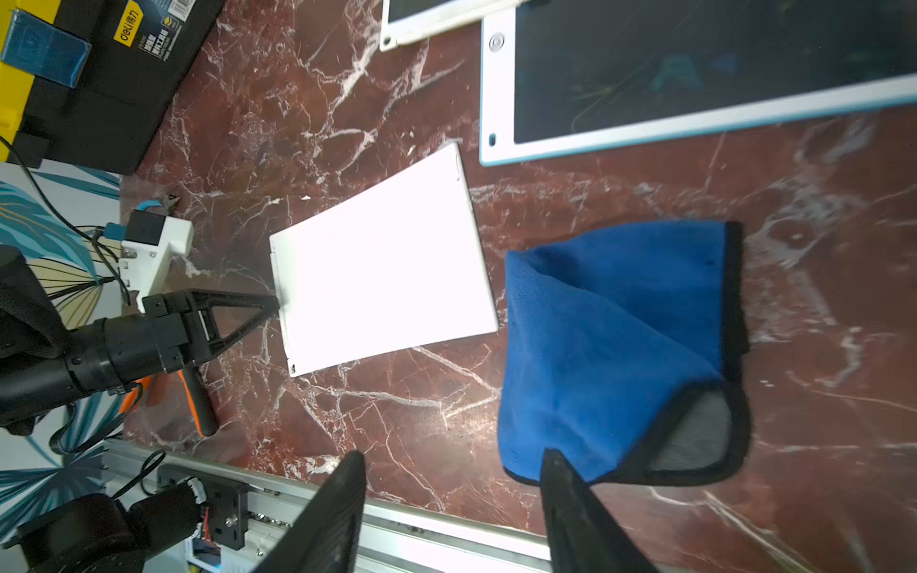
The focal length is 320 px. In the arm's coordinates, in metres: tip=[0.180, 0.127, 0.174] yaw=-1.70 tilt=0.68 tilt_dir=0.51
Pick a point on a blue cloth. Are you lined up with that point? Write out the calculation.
Blue cloth: at (616, 295)
Spot straight below the gripper: (537, 379)
Offset right in the picture ≈ 0.047 m
Offset up in the picture ≈ 0.051 m
Picture right, in the arm's axes = (cos(yaw), sin(yaw)) = (cos(-1.70), sin(-1.70)) = (-0.129, -0.992)
Picture up, in the arm's axes = (-sin(yaw), cos(yaw)) = (0.992, -0.129)
Move = offset right · picture right + offset up · picture up = 0.047 · (-0.129, -0.992) + 0.051 · (0.992, -0.129) = (0.045, -0.053) m
Target = tip + move = (0.180, 0.127) + (0.045, -0.053) = (0.225, 0.074) m
Length of the move = √(0.045² + (-0.053)²) = 0.070 m
Lined up (within 0.02 m)? 0.070 ≥ 0.02, so no
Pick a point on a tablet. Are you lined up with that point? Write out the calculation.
Tablet: at (600, 74)
Spot straight below the gripper: (537, 379)
Offset right in the picture ≈ 0.041 m
Offset up in the picture ≈ 0.199 m
Picture right, in the arm's axes = (cos(yaw), sin(yaw)) = (cos(-1.70), sin(-1.70)) = (-0.129, -0.992)
Picture up, in the arm's axes = (-sin(yaw), cos(yaw)) = (0.992, -0.129)
Move = offset right · picture right + offset up · picture up = 0.041 · (-0.129, -0.992) + 0.199 · (0.992, -0.129) = (0.192, -0.066) m
Target = tip + move = (0.180, 0.127) + (0.192, -0.066) = (0.372, 0.061) m
Length of the move = √(0.192² + (-0.066)²) = 0.203 m
Lined up (within 0.02 m)? 0.203 ≥ 0.02, so no
